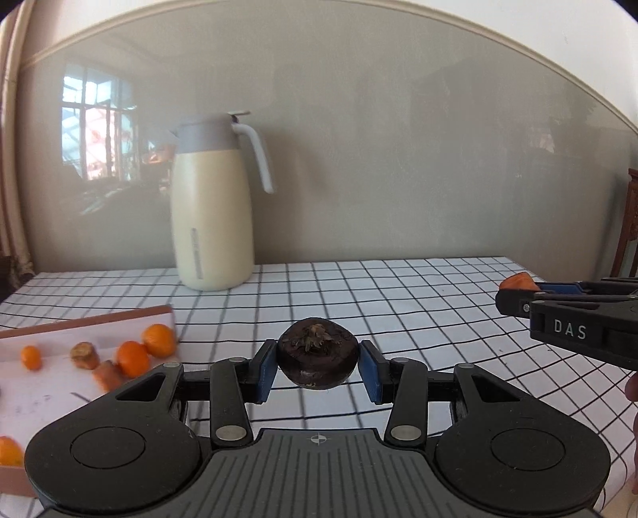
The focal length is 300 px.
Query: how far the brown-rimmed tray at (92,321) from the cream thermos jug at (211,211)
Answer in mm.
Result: 227
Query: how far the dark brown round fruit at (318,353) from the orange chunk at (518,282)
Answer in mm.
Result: 151
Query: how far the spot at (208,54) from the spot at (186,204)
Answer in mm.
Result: 315
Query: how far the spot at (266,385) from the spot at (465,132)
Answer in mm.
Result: 652
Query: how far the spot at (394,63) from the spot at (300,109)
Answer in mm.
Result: 219
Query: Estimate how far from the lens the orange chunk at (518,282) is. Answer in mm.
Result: 177
